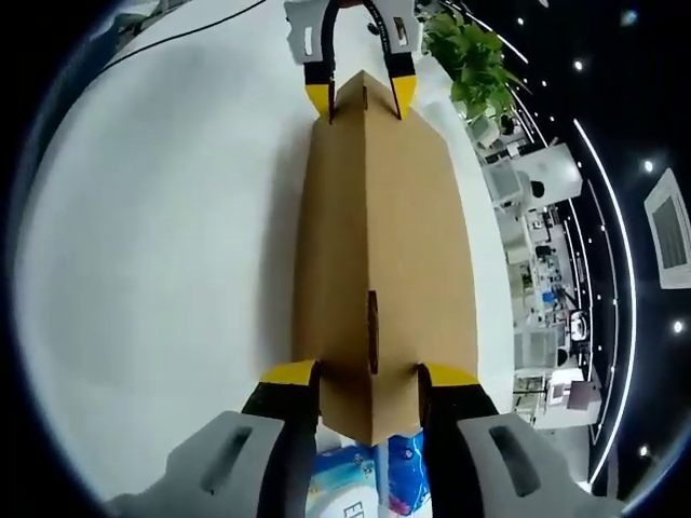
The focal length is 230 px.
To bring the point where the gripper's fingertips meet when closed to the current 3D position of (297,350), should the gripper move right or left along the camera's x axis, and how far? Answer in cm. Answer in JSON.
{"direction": "left", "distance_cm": 5.6}

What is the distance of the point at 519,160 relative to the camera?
147.60 inches

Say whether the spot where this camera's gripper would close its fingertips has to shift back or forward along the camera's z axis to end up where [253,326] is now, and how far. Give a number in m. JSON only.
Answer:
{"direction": "forward", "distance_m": 0.022}

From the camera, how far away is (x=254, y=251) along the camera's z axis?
0.162 metres

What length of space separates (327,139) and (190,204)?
0.126 metres

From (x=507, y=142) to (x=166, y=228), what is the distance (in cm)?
586.9

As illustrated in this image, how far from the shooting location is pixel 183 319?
0.114 metres

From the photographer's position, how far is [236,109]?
163 millimetres

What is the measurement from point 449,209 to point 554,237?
5.464m

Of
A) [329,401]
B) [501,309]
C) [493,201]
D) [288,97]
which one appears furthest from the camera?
[493,201]

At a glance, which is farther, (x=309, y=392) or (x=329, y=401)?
(x=329, y=401)

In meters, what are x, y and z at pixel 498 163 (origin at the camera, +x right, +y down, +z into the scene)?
(1.483, -1.075, 1.961)

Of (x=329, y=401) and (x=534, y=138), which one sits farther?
(x=534, y=138)

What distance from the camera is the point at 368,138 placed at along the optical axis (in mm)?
135

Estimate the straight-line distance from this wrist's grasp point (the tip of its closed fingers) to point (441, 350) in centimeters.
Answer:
4.1

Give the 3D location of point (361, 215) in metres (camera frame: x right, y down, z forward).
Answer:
(0.000, -0.025, 0.120)

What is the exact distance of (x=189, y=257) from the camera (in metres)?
0.126

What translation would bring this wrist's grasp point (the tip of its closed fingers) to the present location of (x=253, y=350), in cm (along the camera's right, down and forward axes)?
(-9.0, 0.8, 1.7)

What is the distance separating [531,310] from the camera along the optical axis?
1996mm

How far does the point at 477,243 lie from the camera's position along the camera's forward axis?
0.538 m

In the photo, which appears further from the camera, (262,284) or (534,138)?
(534,138)

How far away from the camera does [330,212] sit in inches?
5.66

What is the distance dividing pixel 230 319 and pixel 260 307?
26 mm

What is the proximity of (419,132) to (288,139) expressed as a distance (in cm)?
13.1

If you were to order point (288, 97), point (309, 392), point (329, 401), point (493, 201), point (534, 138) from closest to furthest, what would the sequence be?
point (309, 392) < point (329, 401) < point (288, 97) < point (493, 201) < point (534, 138)

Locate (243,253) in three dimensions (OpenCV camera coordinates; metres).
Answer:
(-0.088, -0.008, 0.155)

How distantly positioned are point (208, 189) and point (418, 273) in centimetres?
16.4
